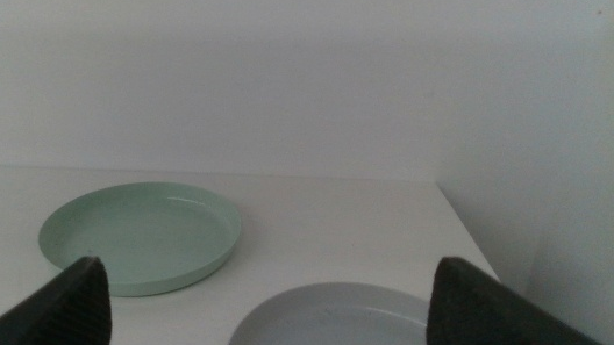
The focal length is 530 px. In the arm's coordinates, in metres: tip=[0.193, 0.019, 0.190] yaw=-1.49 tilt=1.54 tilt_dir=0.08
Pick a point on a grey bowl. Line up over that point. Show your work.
Grey bowl: at (336, 325)
Where the gripper would land: below the picture
Offset right in the picture ≈ 0.077 m
Offset up in the picture ≈ 0.233 m
Picture right, in the arm's axes = (cos(yaw), sin(yaw)) = (cos(-1.49), sin(-1.49)) = (0.081, -0.997)
Picture up, in the arm's axes = (-sin(yaw), cos(yaw)) = (0.997, 0.081)
Move = offset right * picture right + offset up * picture up = 0.077 * (0.081, -0.997) + 0.233 * (0.997, 0.081) = (0.239, -0.058) m
New position = tip + move = (0.193, 0.019) + (0.239, -0.058) = (0.432, -0.039) m
Distance to move = sqrt(0.239^2 + (-0.058)^2) = 0.246 m
Lined up before moving (within 0.02 m)? 0.246 >= 0.02, so no
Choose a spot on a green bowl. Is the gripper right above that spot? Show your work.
Green bowl: at (143, 236)
Where the gripper would land: below the picture
Offset right in the picture ≈ -0.095 m
Offset up in the picture ≈ 0.363 m
Picture right, in the arm's axes = (cos(yaw), sin(yaw)) = (cos(-1.49), sin(-1.49)) = (0.081, -0.997)
Picture up, in the arm's axes = (-sin(yaw), cos(yaw)) = (0.997, 0.081)
Move = offset right * picture right + offset up * picture up = -0.095 * (0.081, -0.997) + 0.363 * (0.997, 0.081) = (0.354, 0.124) m
New position = tip + move = (0.193, 0.019) + (0.354, 0.124) = (0.547, 0.143) m
Distance to move = sqrt(0.354^2 + 0.124^2) = 0.375 m
Lined up (within 0.02 m)? 0.375 >= 0.02, so no
